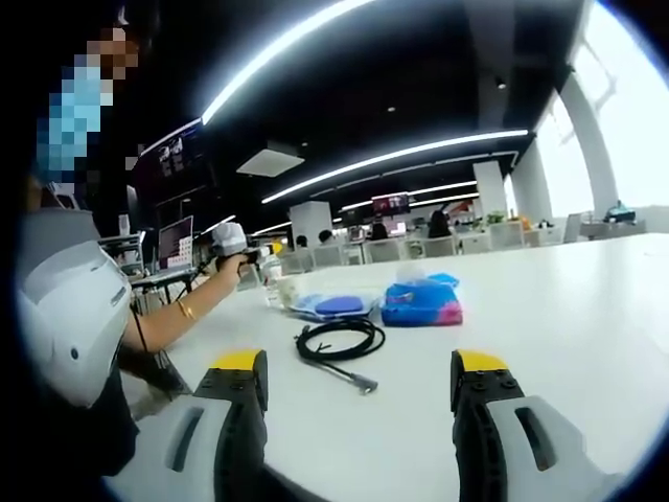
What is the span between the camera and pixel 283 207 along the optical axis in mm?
5335

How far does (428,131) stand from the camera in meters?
3.45

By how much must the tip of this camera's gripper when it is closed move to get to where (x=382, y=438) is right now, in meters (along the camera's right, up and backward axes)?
(0.012, -0.086, 0.003)

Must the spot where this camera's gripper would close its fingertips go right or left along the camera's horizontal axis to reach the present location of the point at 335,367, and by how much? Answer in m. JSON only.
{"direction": "left", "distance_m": 0.030}

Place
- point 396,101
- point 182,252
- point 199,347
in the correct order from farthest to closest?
point 396,101 → point 182,252 → point 199,347

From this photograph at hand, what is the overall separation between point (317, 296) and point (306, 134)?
11.562ft

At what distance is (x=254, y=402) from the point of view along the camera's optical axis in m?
0.07

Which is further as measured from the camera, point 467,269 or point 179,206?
point 179,206

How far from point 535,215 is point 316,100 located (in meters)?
4.13

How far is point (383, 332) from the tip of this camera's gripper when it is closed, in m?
0.22

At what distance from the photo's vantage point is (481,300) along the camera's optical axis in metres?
0.39

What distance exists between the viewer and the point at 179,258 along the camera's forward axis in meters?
0.84

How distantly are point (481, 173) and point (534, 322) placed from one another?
5.44m

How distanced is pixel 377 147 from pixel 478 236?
2641mm

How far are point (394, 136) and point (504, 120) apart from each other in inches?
84.55

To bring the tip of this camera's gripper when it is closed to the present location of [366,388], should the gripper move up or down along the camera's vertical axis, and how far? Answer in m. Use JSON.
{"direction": "down", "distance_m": 0.081}

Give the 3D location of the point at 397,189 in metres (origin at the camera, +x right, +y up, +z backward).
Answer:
(1.143, 1.575, -5.194)

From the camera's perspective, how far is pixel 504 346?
209 millimetres

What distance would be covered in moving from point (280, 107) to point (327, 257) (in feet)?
7.75

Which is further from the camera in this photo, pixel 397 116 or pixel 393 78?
pixel 397 116

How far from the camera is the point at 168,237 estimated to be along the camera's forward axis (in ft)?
2.86

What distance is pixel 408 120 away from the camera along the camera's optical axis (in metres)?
3.13

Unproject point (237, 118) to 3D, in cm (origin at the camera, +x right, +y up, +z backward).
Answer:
(-161.4, 193.3, -242.8)

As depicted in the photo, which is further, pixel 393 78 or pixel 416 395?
pixel 393 78

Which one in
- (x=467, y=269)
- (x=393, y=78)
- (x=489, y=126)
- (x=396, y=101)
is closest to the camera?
(x=467, y=269)

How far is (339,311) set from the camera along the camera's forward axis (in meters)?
0.45

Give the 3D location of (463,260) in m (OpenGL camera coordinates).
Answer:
(0.540, -0.032, -0.970)
